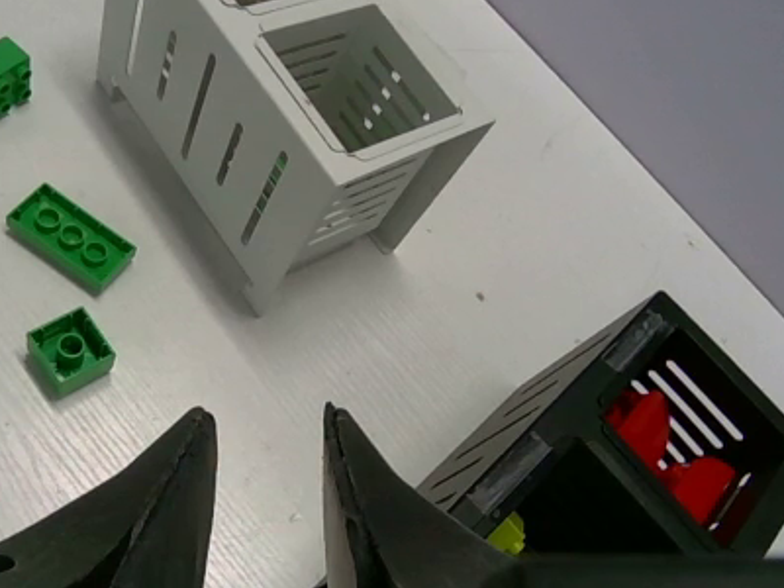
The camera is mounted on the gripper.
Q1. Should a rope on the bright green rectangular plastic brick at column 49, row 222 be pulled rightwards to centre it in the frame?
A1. Yes.

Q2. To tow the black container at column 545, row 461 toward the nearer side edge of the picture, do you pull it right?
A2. Yes.

